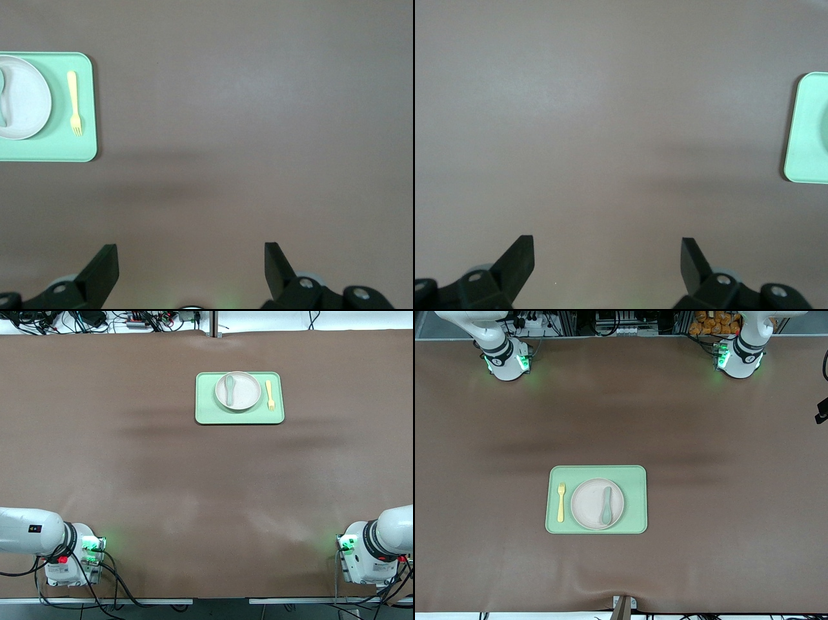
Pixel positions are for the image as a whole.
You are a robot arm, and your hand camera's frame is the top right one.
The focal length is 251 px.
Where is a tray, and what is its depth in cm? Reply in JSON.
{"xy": [809, 128], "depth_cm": 60.5}
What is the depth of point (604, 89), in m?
0.59
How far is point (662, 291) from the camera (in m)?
0.67
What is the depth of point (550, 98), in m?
0.59
